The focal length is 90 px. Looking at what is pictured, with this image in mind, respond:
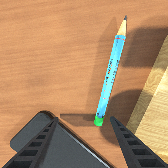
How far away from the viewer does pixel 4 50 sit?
4.05 inches

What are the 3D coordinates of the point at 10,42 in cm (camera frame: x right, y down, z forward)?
(-7.9, -4.5, 10.0)

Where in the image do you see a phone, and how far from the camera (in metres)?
[61, 146], 0.125 metres

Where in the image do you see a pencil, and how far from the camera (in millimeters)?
(111,73), 97 millimeters

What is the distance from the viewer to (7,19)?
3.73 inches

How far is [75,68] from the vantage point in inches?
4.17

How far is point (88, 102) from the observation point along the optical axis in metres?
0.116

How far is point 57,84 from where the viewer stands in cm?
11.1

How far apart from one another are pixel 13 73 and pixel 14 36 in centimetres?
4.0

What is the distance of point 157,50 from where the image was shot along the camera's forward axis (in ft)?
0.324

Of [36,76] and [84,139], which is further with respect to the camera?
[84,139]

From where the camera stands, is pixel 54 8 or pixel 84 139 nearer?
pixel 54 8

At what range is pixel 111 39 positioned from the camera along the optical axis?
0.097m

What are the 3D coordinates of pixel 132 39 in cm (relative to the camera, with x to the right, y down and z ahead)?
(5.0, -4.5, 9.7)

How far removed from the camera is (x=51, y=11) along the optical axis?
92mm

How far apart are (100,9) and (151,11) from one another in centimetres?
4.9

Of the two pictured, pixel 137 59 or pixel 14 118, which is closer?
pixel 137 59

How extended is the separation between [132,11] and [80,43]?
5.7 cm

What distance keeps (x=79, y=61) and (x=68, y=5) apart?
0.053 meters
